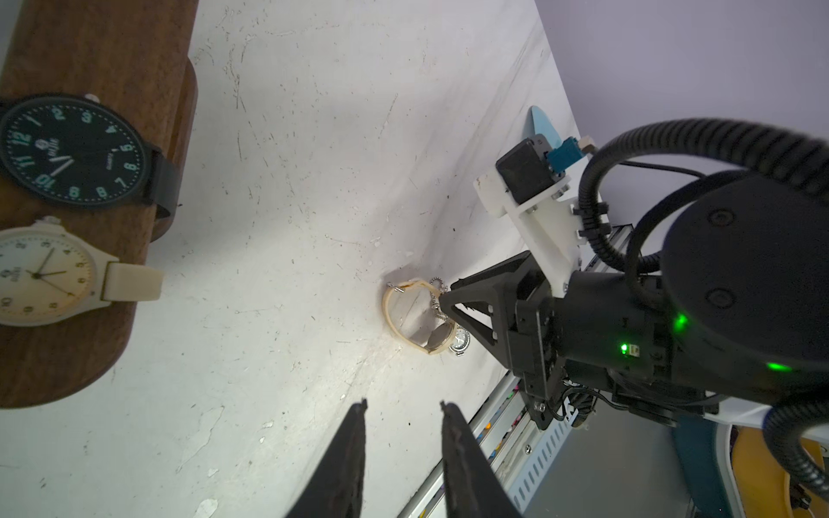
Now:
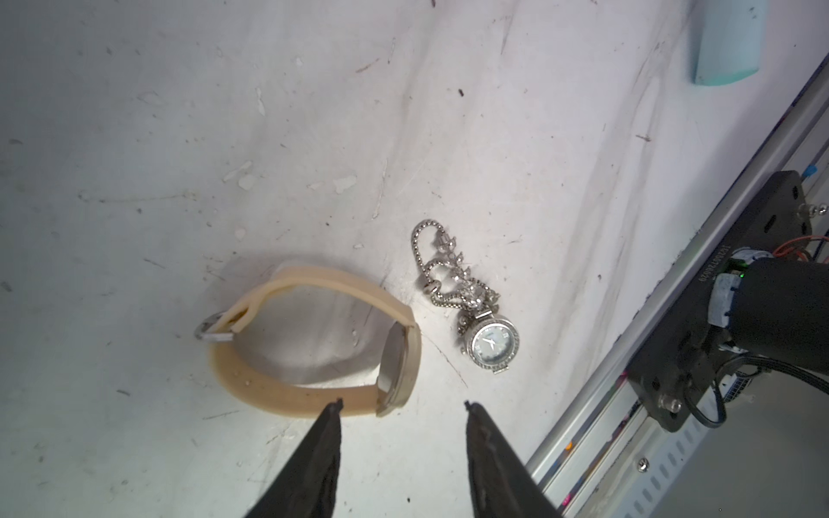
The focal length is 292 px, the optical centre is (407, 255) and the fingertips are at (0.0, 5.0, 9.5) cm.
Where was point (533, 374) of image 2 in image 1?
[473, 368]
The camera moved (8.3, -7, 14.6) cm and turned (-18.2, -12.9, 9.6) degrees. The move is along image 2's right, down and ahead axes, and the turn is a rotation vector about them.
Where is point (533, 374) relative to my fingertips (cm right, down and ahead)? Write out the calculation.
Same point in image 1: (473, 368)
Lens distortion: small
Without the rotation = (473, 368) rotated by (18.2, 12.9, -9.6) degrees = (552, 257)
Parallax in y = 257 − 374 = -117 px
Pixels from centre = 257 − 255 = 2 px
Depth = (focal length × move down − pixels from centre × move ahead) / parallax = (292 × (-7) − 2 × 14.6) / (-117) = (-2044 − 29.2) / (-117) = -2073.2 / (-117) = 17.7 cm
Right of the camera ≈ 7.6 cm
Down from the camera ≈ 6.7 cm
Offset = (right, down, depth) − fingertips = (7.6, 6.7, 17.7) − (0.0, 5.0, 9.5) = (7.6, 1.7, 8.2) cm
Between the fingers? no
